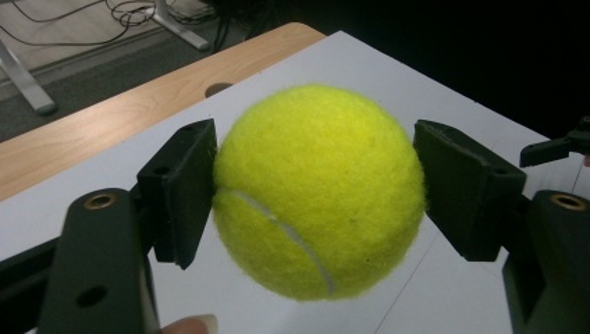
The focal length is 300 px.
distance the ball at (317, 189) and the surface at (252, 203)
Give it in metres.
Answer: 0.020 metres
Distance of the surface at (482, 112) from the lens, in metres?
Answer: 0.433 metres
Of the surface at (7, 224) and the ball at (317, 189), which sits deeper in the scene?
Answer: The surface at (7, 224)
